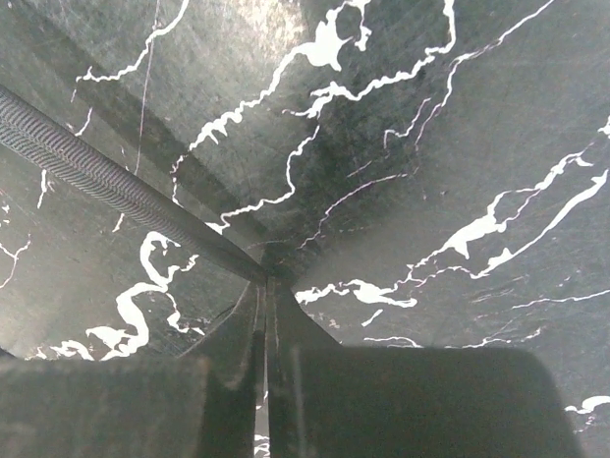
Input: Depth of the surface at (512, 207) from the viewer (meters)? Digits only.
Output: 0.116
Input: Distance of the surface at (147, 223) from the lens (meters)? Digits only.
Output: 0.124
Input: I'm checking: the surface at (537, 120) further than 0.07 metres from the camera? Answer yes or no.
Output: yes
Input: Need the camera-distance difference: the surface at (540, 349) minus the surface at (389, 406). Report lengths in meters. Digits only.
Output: 0.116
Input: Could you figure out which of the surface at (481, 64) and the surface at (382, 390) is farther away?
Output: surface at (481, 64)
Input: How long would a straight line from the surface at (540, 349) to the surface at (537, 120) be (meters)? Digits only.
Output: 0.084
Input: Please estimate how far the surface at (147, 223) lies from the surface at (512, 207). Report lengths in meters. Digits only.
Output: 0.102
